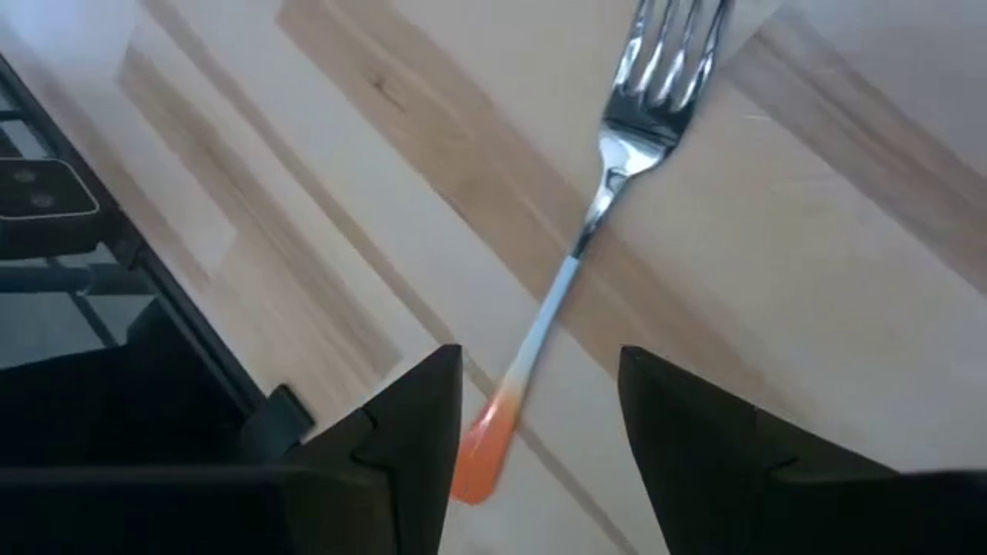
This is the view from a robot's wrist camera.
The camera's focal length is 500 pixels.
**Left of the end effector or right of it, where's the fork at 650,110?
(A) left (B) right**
(B)

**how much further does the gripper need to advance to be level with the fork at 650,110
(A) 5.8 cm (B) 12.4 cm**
(A)

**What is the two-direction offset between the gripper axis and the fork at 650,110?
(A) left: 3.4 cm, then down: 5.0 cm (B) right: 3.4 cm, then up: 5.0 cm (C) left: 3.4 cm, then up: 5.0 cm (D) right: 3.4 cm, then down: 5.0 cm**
(B)

